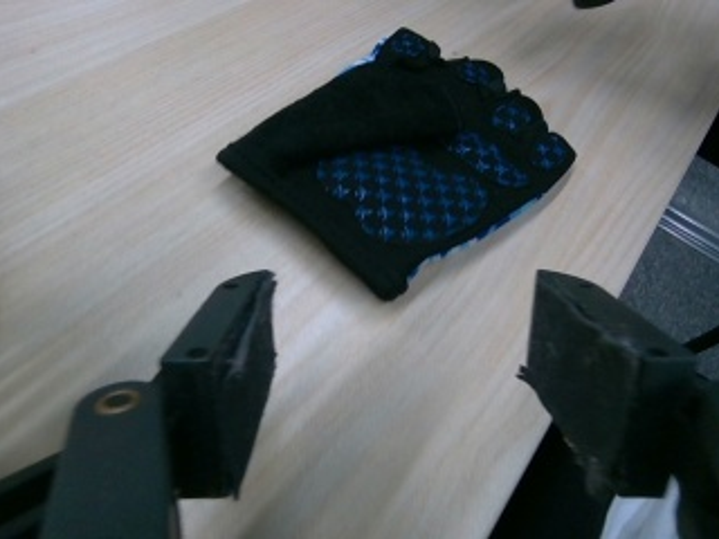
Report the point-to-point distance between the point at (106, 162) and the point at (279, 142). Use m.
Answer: About 0.055m.
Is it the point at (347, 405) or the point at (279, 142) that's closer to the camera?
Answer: The closer one is the point at (347, 405).
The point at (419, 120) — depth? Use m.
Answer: The depth is 0.168m.
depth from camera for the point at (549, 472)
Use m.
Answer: It's roughly 0.123m from the lens.
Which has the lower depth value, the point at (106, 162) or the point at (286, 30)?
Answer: Going with the point at (106, 162).
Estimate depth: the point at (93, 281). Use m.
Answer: 0.131m or so.
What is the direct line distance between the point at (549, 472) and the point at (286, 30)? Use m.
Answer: Just about 0.192m.
